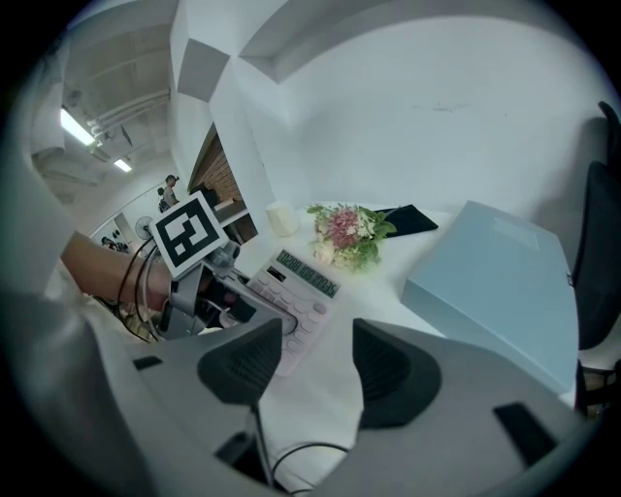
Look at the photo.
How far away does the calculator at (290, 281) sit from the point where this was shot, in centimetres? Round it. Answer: ~20 centimetres.
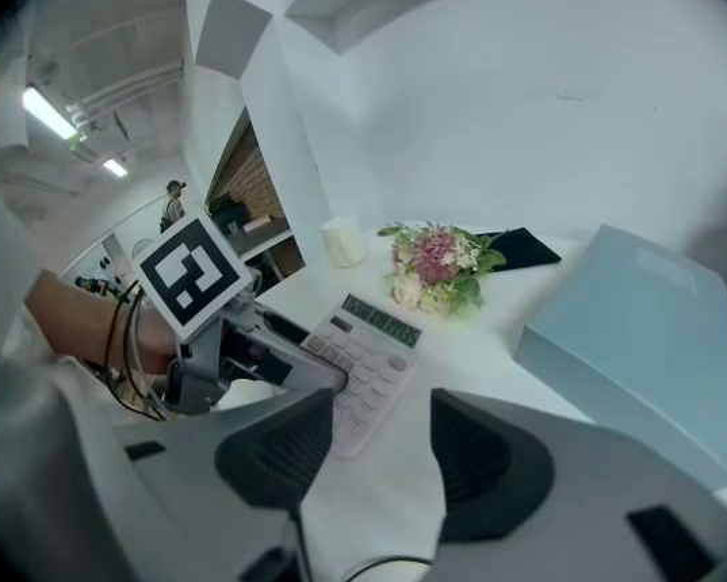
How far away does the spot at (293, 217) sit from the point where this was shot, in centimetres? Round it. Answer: ~82 centimetres.
